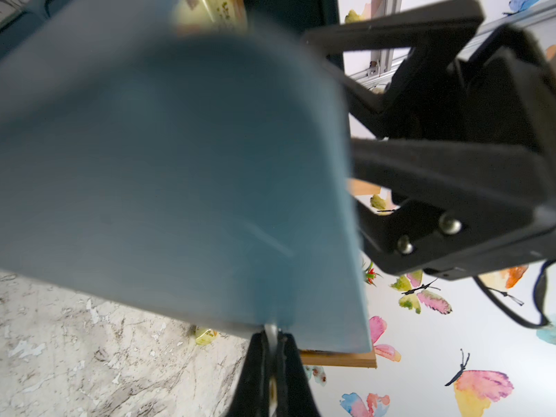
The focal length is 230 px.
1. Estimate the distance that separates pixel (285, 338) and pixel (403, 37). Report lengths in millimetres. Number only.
126
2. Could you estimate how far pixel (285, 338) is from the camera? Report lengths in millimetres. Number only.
87
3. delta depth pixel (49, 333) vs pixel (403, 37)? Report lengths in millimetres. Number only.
56
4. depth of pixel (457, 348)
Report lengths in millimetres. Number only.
532
